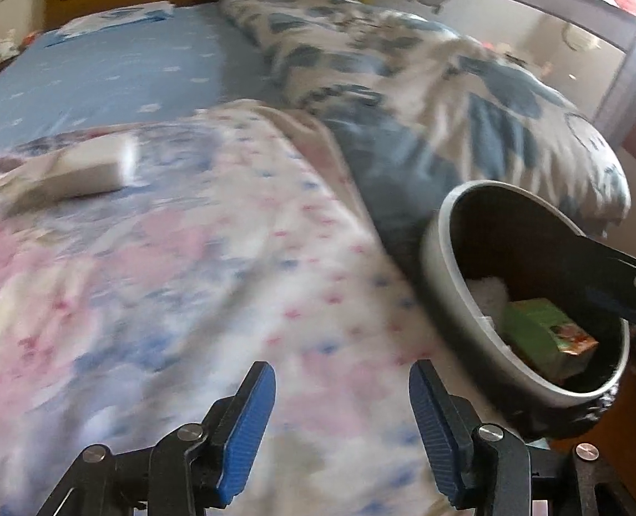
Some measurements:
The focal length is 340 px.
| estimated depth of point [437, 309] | 20.0cm |
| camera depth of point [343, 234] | 23.8cm |
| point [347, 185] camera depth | 31.2cm |
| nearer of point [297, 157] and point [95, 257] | point [95, 257] |
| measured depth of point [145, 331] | 17.0cm |
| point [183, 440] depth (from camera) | 6.9cm |
